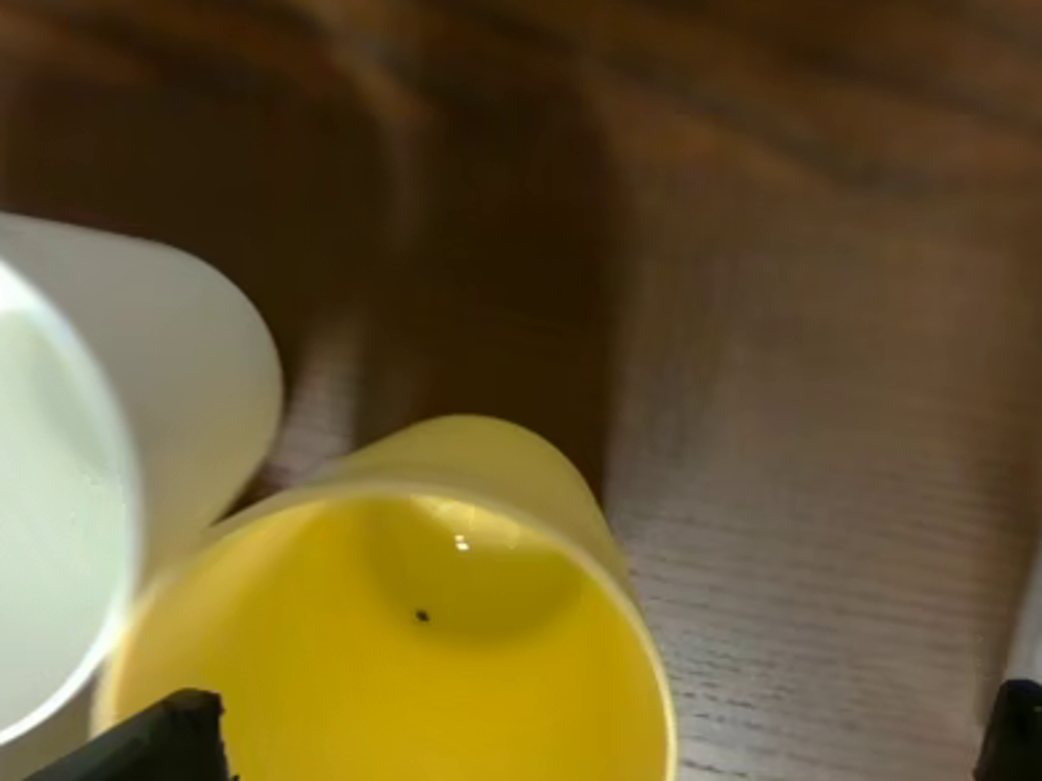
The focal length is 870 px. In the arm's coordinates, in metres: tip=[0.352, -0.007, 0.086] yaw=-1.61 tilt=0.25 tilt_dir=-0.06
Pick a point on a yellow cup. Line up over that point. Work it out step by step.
Yellow cup: pixel (401, 611)
Spot straight below the gripper: (580, 498)
Gap right in the image ≈ -0.040 m
Gap up in the image ≈ -0.028 m
Image right, in the arm's axes = (cos(yaw), sin(yaw)) = (cos(-1.61), sin(-1.61)) = (-0.039, -0.999)
Image up, in the arm's axes = (-sin(yaw), cos(yaw)) = (0.999, -0.039)
Move = gap right × image right + gap up × image up = -0.040 × (-0.039, -0.999) + (-0.028) × (0.999, -0.039) = (-0.026, 0.041) m
Target = tip + move = (0.352, -0.007) + (-0.026, 0.041) = (0.326, 0.034) m
Length of the move = √((-0.026)² + 0.041²) = 0.049 m
Lined up to begin with (within 0.02 m)? 0.049 ≥ 0.02, so no
